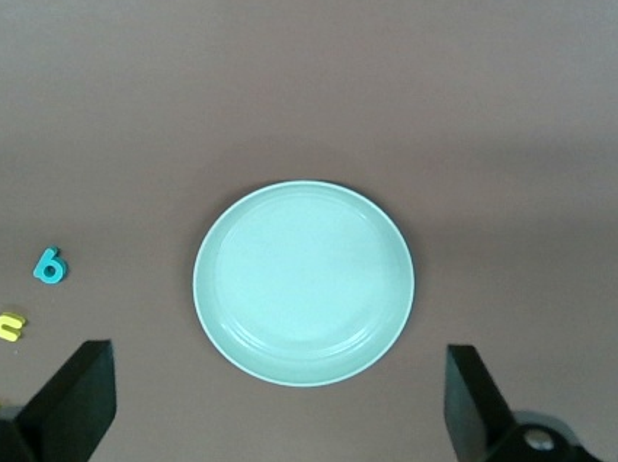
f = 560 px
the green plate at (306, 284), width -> 0.199 m
